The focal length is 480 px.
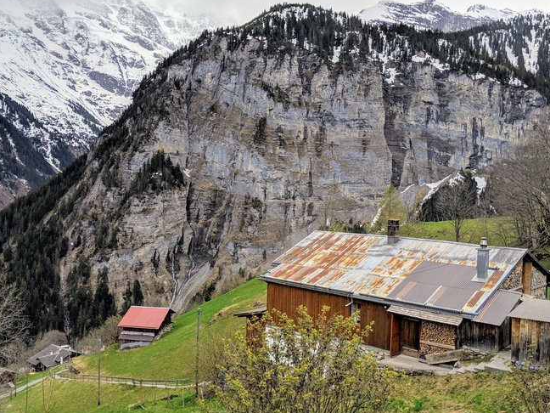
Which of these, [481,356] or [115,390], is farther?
[115,390]

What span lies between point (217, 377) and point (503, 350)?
14.1 m

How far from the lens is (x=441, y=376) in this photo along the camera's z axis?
2099 centimetres

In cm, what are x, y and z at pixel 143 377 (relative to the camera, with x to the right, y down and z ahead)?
(-1165, 1519, 4198)

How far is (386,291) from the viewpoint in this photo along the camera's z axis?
90.9 feet

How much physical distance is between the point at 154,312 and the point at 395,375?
60.3m

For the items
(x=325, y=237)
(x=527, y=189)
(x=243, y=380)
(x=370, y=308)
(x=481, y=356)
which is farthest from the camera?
(x=527, y=189)

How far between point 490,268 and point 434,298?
4.09 metres

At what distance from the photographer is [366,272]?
99.3 feet

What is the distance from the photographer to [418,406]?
1777 cm

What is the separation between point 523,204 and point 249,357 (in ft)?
144

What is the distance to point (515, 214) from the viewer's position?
160ft

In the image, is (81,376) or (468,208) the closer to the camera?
(81,376)

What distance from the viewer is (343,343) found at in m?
9.34

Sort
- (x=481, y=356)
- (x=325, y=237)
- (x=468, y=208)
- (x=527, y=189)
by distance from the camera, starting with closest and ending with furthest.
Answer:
1. (x=481, y=356)
2. (x=325, y=237)
3. (x=527, y=189)
4. (x=468, y=208)

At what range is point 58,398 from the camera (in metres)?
41.5

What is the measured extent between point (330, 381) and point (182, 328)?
51823 millimetres

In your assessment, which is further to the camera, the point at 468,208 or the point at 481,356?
the point at 468,208

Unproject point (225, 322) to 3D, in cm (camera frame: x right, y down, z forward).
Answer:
(-469, 1091, 4481)

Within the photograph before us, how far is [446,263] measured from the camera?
29113 millimetres

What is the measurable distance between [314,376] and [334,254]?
81.6 ft

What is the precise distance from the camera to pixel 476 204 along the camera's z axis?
267 feet

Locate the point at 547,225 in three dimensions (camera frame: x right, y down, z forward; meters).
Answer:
(23.61, 1.67, 42.69)
